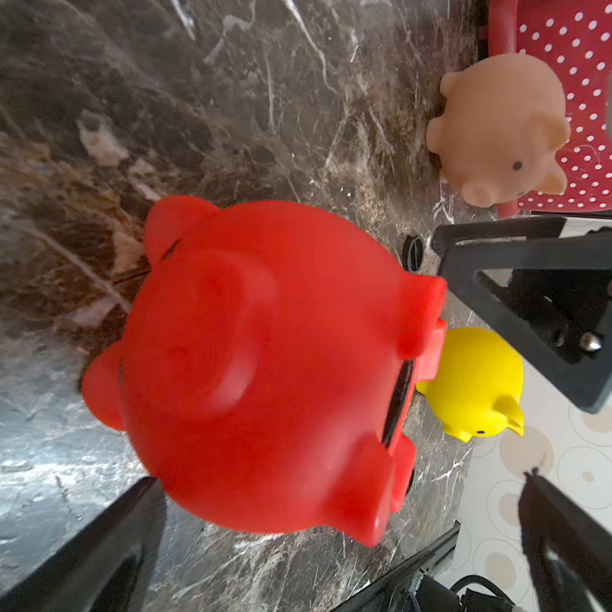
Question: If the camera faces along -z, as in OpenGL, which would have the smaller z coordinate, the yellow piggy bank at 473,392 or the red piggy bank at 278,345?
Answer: the yellow piggy bank

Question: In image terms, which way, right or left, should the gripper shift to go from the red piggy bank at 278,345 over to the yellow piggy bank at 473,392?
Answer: right

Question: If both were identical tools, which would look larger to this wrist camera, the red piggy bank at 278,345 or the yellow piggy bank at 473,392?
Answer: the red piggy bank

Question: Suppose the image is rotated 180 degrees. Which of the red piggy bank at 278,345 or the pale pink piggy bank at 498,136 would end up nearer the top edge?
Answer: the red piggy bank

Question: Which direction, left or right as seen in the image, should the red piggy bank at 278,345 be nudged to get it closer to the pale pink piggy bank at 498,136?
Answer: right

